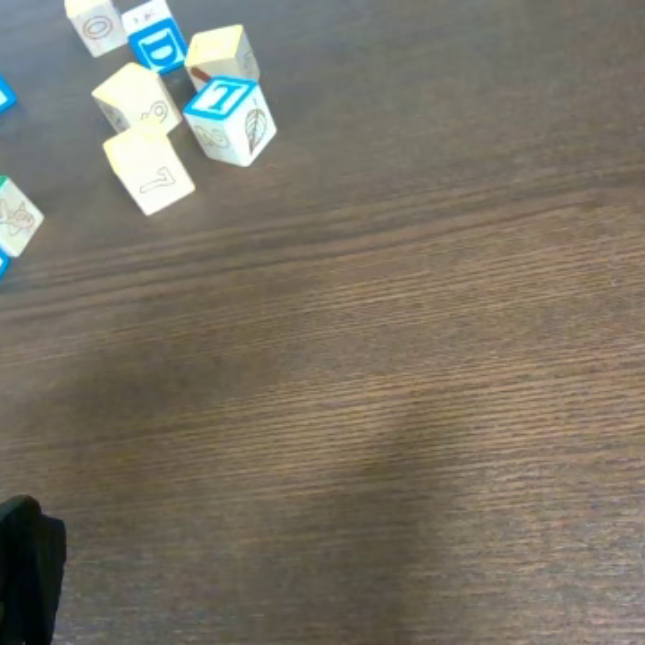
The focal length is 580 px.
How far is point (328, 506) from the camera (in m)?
0.198
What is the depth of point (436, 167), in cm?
27.1
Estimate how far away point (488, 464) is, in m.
0.192
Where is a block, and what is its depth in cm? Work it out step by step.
Location: (224, 113)
Endpoints: (212, 80), (252, 161)
Size in the image = √((252 − 212)² + (161 − 80)²) = 90 px
Real size ≈ 4.5 cm
Depth = focal length × real size / size in the image = 580 × 4.5 / 90 = 29.0 cm
